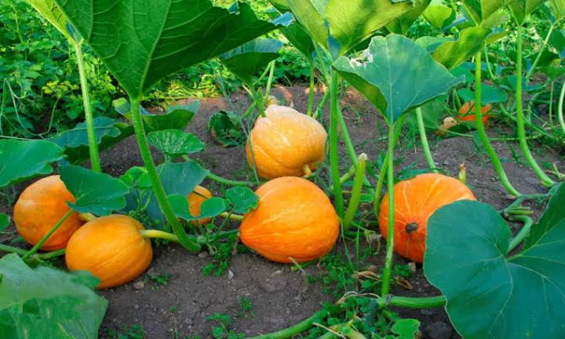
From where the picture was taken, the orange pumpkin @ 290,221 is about 1.87m away.
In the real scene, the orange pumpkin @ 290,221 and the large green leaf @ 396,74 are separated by 0.40m, point to point.
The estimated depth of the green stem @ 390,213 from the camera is 1.72m.
